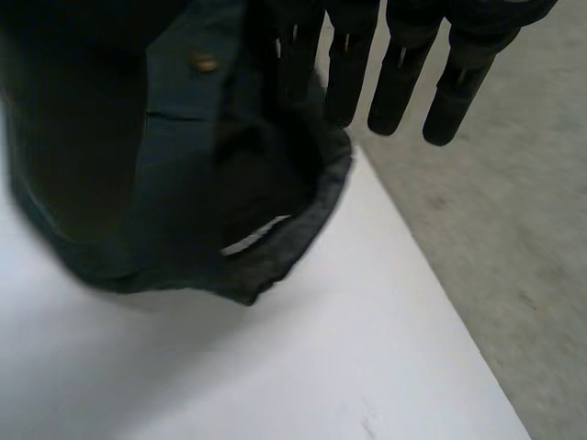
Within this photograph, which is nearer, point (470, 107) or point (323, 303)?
point (323, 303)

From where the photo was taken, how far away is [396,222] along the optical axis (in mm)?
655

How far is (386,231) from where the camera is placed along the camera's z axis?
0.594 m

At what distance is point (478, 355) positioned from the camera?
601 mm

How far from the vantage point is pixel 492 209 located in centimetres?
60.1

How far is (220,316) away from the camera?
27.1cm

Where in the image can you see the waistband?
[274, 247]

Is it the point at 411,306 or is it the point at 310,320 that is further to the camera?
the point at 411,306

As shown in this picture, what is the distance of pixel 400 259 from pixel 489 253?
16.4 cm

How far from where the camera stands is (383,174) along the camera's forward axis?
71.5 centimetres

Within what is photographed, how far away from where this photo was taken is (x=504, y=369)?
0.598 m

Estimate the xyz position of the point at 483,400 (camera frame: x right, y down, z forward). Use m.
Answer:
(0.273, 0.259, 0.521)

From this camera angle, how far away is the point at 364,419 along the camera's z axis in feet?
1.054

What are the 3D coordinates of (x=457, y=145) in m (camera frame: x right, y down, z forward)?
(0.287, -0.130, 0.630)

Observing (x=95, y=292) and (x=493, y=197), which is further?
(x=493, y=197)

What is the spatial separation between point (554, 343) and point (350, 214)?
14.82 inches

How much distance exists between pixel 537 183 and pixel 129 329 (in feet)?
1.981

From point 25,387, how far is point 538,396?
681mm
